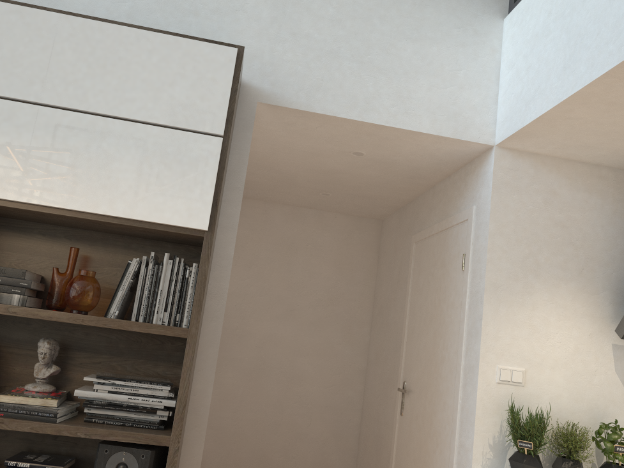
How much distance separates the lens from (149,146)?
2215mm

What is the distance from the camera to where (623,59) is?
1946 millimetres

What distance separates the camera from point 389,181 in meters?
3.67

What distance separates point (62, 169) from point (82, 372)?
0.85 m

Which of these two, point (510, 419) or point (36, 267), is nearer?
point (36, 267)

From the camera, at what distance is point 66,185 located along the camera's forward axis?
2.14m

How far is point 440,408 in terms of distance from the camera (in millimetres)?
2998

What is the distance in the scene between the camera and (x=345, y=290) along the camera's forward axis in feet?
15.2

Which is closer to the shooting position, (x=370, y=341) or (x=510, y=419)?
(x=510, y=419)

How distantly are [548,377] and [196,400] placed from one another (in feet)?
5.37

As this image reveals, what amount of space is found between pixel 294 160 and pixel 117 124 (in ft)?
4.72

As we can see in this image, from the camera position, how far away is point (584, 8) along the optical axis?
223 centimetres

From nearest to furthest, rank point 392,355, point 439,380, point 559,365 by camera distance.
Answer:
point 559,365, point 439,380, point 392,355

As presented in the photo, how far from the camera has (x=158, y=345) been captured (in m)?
2.41

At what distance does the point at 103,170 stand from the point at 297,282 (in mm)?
2592

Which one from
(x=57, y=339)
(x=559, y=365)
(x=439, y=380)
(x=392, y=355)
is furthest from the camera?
(x=392, y=355)

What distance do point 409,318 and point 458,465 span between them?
1.15 meters

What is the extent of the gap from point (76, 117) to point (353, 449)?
3.34 meters

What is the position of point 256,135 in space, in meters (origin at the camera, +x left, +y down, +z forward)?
(0.31, -0.55, 3.13)

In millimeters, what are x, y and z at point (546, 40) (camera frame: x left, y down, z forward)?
(-1029, -850, 2493)

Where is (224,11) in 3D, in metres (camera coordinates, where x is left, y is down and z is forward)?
(0.42, -1.07, 2.73)

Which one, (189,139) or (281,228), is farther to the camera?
(281,228)

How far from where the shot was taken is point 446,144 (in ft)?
9.55
